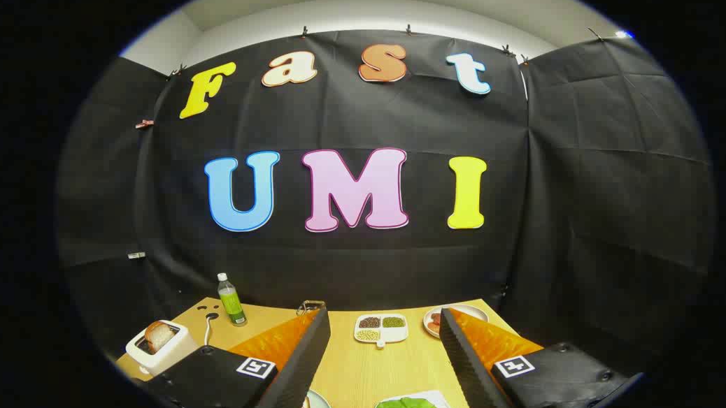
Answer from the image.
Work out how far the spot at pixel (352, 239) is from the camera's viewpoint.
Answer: 791 mm
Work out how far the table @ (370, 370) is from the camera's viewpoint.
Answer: 401 mm
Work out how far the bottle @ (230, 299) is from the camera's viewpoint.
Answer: 585 mm
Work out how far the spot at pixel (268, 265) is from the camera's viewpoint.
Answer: 793 mm
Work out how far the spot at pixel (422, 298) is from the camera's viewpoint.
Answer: 798 mm
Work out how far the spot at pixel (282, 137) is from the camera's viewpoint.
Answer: 779 mm
